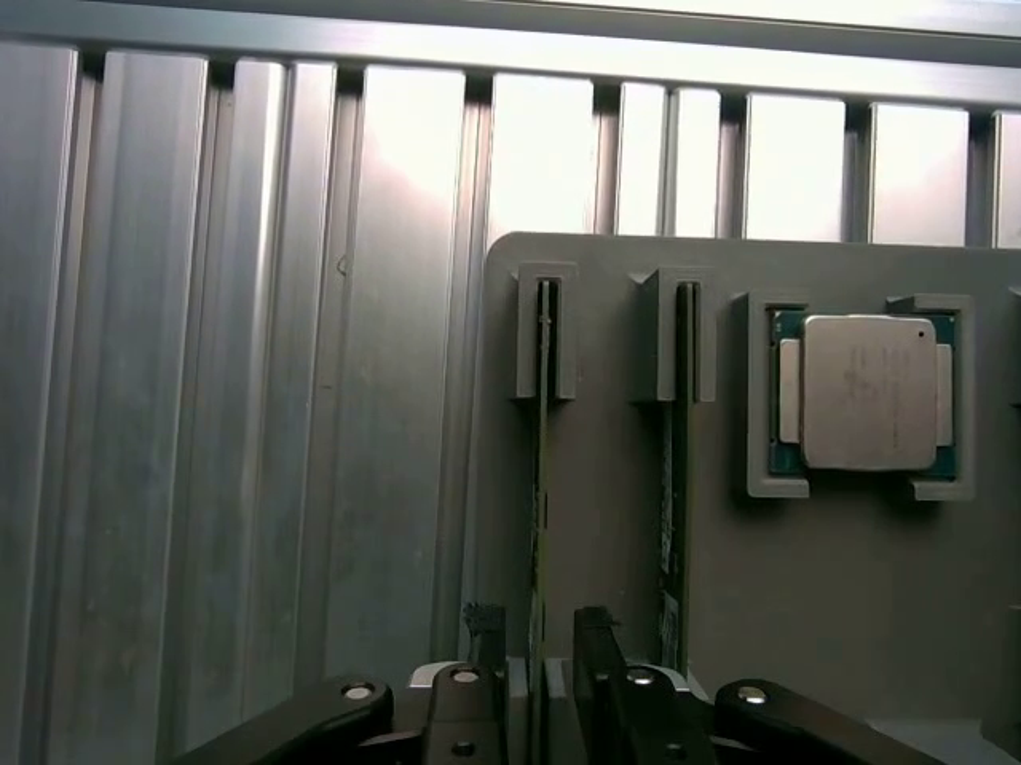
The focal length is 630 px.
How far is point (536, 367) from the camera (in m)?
0.162
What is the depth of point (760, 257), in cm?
18.7
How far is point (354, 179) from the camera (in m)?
0.195
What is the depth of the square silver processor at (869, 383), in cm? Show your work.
Actual size ≈ 4.2 cm
Opposite edges: (869, 316), (869, 470)
Size in the image = 470 − 316 = 154 px
Distance from the camera = focal length × actual size / size in the image = 630 × 4.2 / 154 = 17.2 cm
